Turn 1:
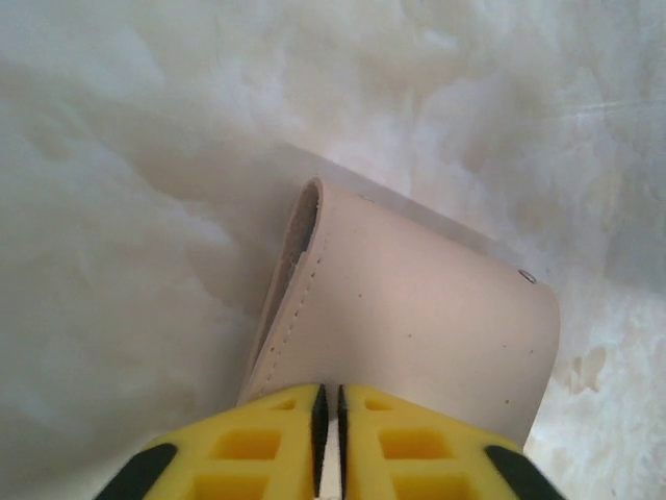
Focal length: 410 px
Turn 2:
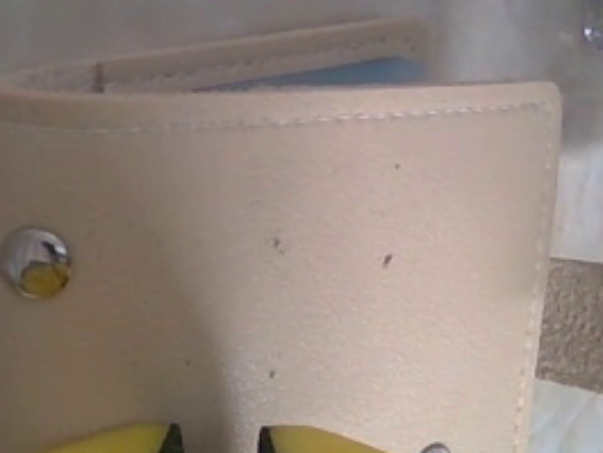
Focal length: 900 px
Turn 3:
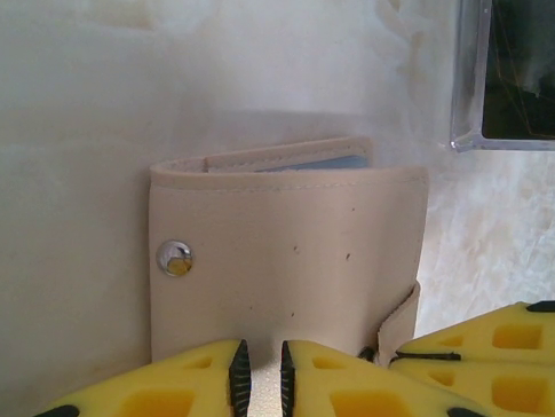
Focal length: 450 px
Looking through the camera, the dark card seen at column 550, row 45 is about 16 centimeters away.
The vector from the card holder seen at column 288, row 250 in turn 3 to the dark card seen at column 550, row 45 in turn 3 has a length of 14 centimeters.
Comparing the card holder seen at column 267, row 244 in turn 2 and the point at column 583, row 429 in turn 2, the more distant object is the point at column 583, row 429 in turn 2.
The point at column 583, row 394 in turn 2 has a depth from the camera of 23 centimeters.
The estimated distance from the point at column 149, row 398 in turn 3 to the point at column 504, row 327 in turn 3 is 8 centimeters.
